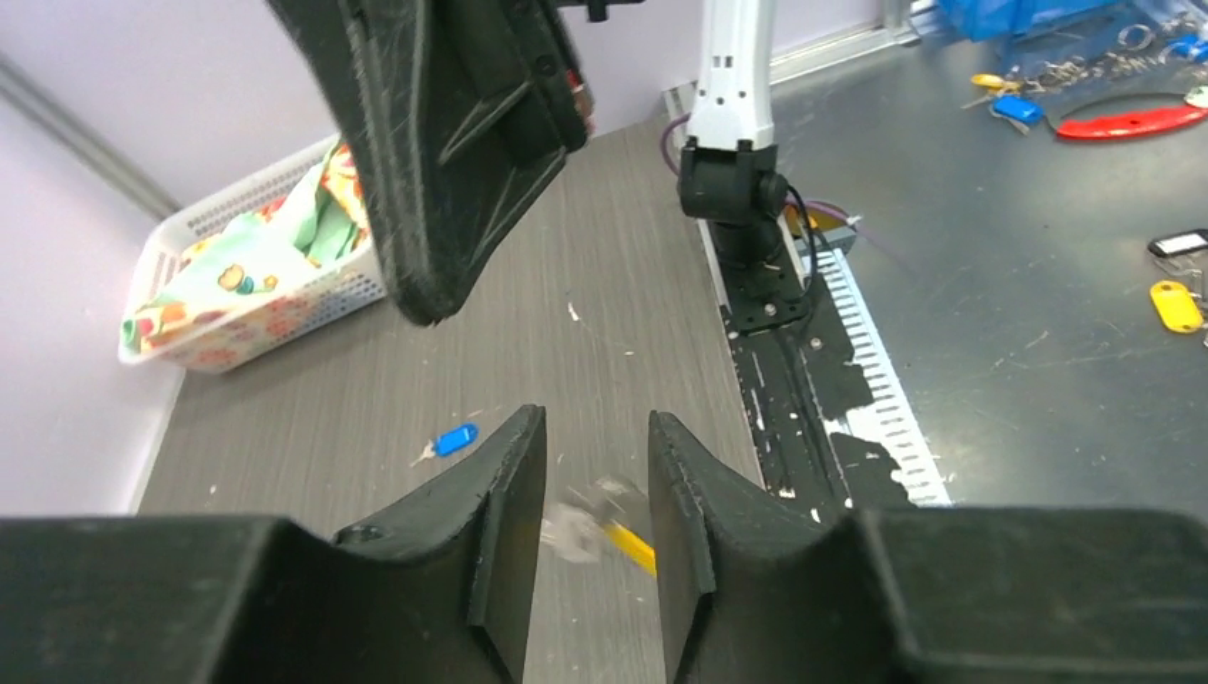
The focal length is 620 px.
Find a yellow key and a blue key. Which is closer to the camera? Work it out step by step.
Yellow key: pixel (1180, 314), depth ≈ 47.2 cm
Blue key: pixel (459, 438), depth ≈ 62.4 cm
Comparison: 47.2 < 62.4
Closer to the camera: yellow key
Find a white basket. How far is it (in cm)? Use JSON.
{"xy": [345, 285], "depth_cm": 72.1}
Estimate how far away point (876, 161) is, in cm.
65.3
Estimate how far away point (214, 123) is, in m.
0.798
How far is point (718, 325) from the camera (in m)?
0.606
